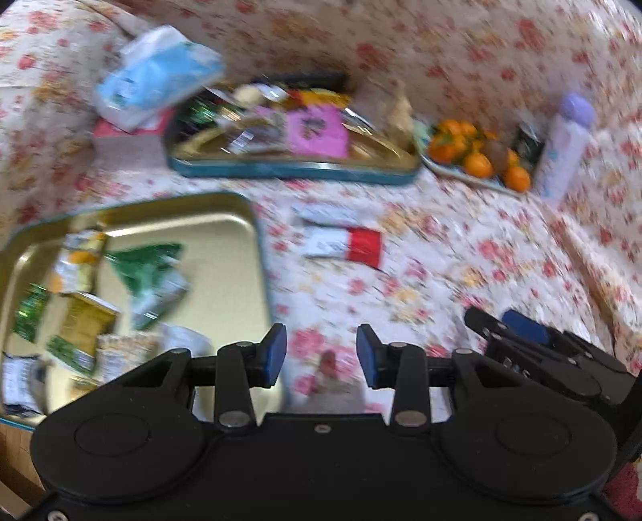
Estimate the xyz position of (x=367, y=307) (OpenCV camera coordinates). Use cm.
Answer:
(3.7, 4.0, 25.2)

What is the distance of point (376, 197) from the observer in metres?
0.327

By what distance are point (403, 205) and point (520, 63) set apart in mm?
300

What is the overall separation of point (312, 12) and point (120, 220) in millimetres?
336

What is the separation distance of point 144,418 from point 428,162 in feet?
1.258

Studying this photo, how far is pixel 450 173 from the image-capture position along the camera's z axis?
13.99 inches

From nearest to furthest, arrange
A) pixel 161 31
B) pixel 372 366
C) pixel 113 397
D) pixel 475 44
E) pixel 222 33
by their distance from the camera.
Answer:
1. pixel 113 397
2. pixel 372 366
3. pixel 161 31
4. pixel 475 44
5. pixel 222 33

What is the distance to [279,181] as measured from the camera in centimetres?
32.2

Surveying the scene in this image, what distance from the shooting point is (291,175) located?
317mm

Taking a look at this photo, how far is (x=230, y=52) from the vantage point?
35.9 cm

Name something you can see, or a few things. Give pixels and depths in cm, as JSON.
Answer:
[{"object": "floral cloth", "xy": [461, 248], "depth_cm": 30.6}]

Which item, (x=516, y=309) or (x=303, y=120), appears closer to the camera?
(x=516, y=309)

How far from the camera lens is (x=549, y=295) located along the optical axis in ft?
0.928

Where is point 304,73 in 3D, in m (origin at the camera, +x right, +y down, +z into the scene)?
(-0.028, -0.267, 0.367)

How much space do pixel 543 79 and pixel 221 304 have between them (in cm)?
52.0

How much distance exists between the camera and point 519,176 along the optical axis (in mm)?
359

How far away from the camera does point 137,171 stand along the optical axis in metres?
0.307

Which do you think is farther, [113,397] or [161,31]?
[161,31]
